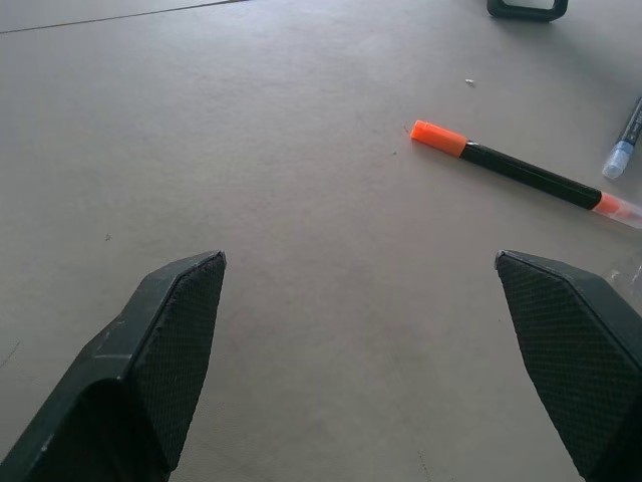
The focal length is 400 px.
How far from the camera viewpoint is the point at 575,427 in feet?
0.222

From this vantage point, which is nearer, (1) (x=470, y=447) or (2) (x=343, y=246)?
(1) (x=470, y=447)

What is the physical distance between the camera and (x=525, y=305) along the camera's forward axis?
0.283ft

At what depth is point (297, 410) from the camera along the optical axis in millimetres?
131

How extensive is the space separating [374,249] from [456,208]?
59 millimetres

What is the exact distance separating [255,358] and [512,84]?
0.282m

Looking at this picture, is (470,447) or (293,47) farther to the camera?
(293,47)

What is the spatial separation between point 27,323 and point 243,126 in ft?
0.448

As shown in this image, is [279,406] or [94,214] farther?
[94,214]

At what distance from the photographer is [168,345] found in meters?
0.067

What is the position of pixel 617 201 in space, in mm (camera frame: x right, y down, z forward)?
(169, -23, 222)

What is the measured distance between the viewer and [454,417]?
0.139 metres

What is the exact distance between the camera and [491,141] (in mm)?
251

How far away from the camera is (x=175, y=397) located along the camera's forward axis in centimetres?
6.9

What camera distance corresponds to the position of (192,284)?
79mm

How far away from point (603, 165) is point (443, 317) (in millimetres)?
180

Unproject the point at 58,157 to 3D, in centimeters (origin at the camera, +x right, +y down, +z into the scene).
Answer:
(-11.9, -3.9, 17.8)
